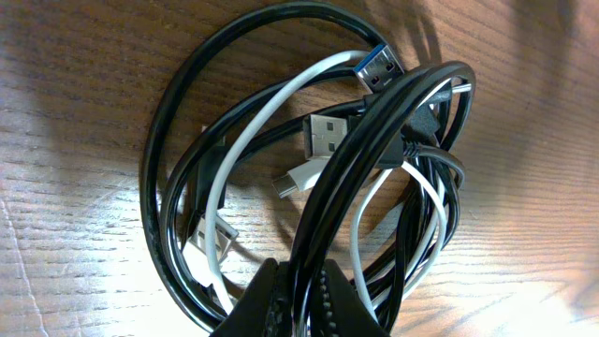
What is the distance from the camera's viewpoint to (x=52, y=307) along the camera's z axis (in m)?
0.100

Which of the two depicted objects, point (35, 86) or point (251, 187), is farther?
point (251, 187)

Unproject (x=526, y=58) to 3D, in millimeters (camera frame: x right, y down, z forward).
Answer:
(110, -54, 147)

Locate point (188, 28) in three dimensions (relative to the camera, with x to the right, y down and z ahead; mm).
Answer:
(-31, -39, 84)

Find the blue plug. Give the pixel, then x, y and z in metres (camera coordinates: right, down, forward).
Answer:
[380, 68], at (0.028, -0.036, 0.107)

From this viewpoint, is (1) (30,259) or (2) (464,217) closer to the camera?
(1) (30,259)

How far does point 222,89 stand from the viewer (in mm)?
95

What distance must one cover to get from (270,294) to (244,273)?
0.062 m

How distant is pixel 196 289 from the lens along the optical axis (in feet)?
0.364

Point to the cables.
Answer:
(346, 160)

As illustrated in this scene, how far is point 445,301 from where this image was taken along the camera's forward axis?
8.41 inches

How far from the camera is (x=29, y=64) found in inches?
2.88

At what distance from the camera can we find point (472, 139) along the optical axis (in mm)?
155

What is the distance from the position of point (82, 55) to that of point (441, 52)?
0.125 m

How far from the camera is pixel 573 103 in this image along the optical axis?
181 millimetres

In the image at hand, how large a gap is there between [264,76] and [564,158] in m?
0.218

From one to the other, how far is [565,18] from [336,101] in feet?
0.424

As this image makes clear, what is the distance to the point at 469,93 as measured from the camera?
4.77 inches

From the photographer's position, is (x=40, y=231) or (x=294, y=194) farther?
(x=294, y=194)
